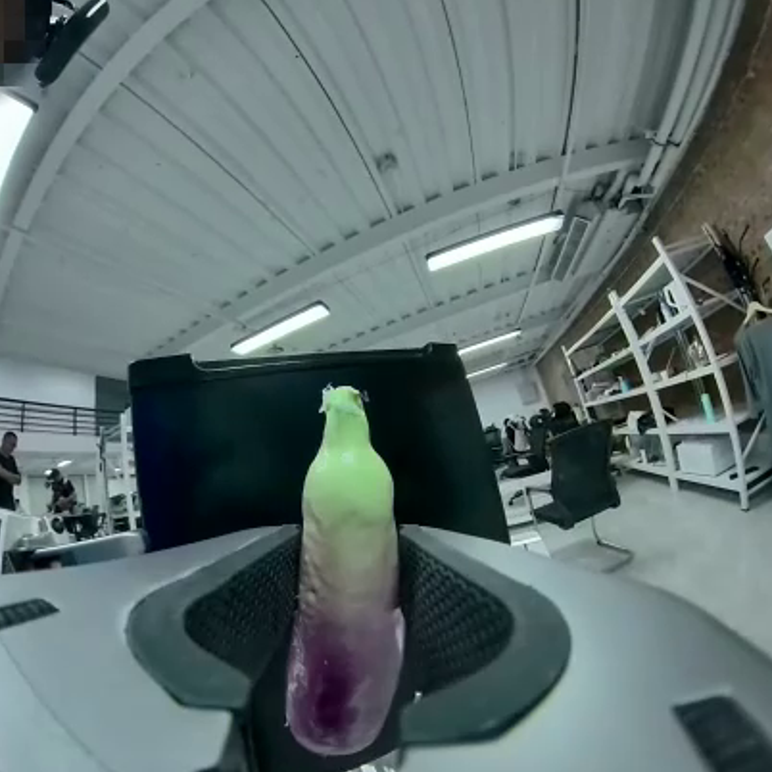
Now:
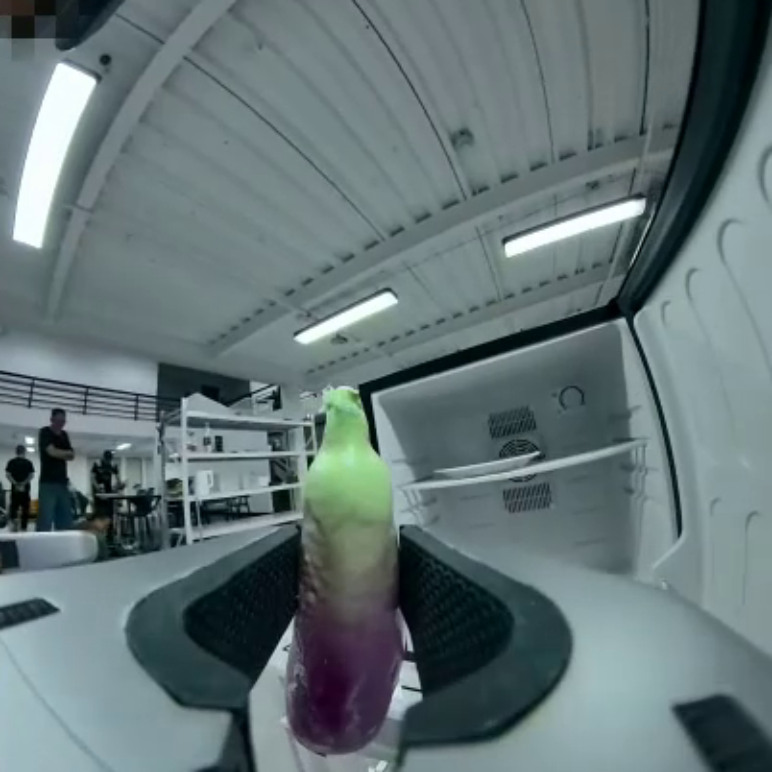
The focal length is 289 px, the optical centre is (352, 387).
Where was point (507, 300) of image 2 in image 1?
[438, 308]
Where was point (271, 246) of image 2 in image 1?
[205, 262]
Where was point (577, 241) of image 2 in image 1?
[500, 253]
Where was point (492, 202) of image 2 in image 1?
[418, 220]
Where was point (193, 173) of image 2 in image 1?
[127, 194]
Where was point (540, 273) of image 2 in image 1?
[467, 283]
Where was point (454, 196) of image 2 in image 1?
[380, 215]
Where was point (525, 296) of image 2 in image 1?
[454, 304]
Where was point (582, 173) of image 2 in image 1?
[504, 192]
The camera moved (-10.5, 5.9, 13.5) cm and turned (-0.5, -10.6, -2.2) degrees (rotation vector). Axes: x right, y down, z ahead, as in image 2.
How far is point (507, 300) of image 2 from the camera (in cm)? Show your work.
Same point in image 1: (438, 308)
Lens distortion: too large to triangulate
Estimated depth ≈ 343.9 cm
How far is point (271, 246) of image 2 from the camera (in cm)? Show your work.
Same point in image 1: (205, 262)
Lens distortion: too large to triangulate
Estimated depth ≈ 218.5 cm
